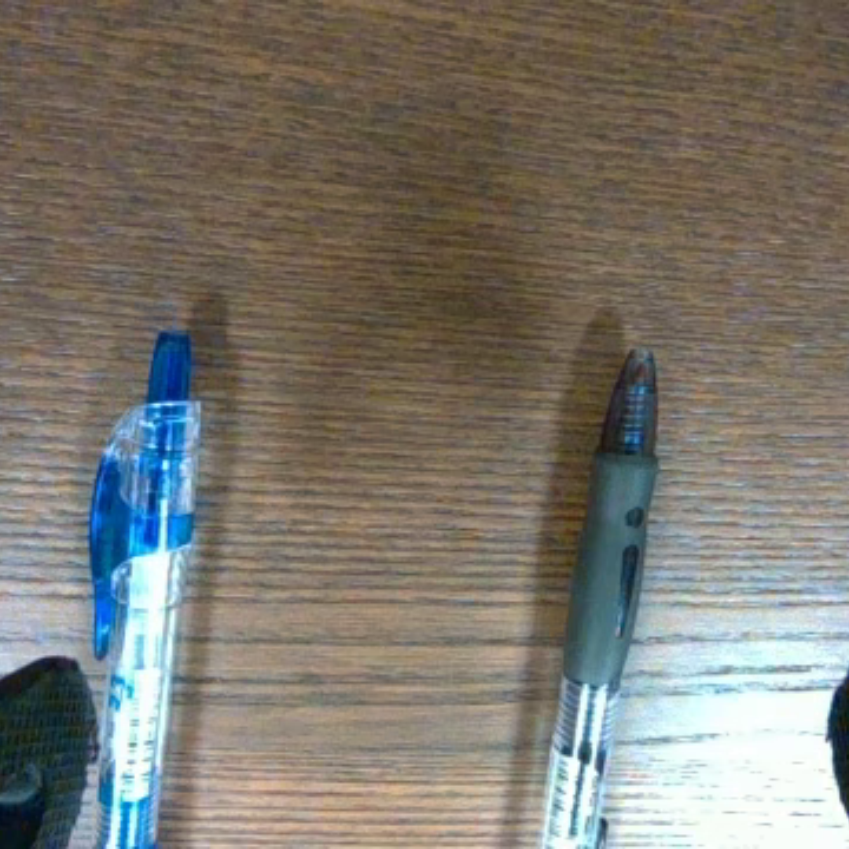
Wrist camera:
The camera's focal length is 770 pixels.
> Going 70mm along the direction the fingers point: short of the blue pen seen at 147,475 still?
no
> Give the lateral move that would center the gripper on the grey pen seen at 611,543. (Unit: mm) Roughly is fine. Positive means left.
-23
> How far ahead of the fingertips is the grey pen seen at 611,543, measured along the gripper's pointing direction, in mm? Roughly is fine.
34
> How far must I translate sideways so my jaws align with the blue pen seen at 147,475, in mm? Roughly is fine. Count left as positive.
+49
